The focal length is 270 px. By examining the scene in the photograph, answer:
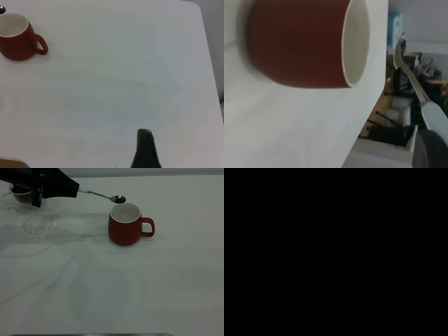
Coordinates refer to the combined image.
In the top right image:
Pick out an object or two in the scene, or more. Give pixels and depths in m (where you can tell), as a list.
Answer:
- spoon (417, 89)
- cup (298, 37): 0.200 m

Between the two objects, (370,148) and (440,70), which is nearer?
(370,148)

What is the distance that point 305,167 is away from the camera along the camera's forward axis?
0.368 m

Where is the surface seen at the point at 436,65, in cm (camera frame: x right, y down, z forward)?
(131.1, -24.0, 349.0)

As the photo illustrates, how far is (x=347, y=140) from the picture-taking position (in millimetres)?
525

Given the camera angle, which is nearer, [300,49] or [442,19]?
[300,49]

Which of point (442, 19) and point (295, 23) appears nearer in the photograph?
point (295, 23)

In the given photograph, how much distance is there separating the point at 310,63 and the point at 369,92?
1.457 feet

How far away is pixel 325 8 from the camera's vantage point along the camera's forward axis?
0.198 metres

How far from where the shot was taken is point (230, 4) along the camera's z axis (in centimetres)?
21.1

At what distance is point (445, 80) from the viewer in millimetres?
3389

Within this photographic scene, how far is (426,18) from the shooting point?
1327 millimetres

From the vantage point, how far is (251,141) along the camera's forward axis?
0.255m

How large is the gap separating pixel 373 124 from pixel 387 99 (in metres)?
1.369

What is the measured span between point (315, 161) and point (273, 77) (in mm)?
207

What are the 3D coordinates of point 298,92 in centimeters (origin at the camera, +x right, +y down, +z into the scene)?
(-4.5, 1.0, 32.0)

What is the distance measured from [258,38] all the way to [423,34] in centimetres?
130.0

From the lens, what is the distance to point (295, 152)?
33.5 centimetres
